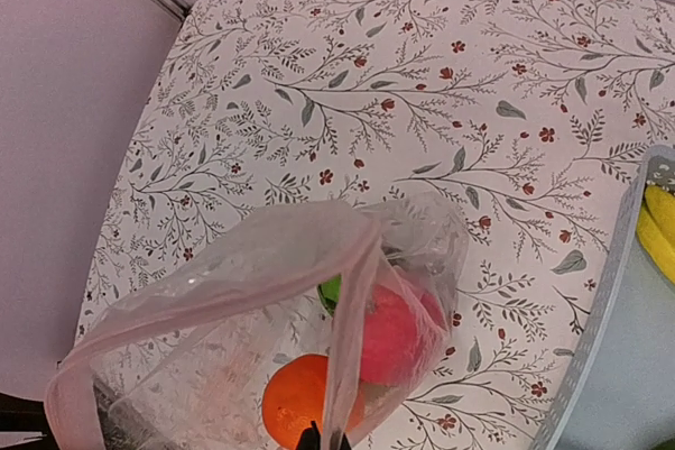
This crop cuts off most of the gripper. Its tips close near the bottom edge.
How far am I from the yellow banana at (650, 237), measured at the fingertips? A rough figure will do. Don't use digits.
thirty-two centimetres
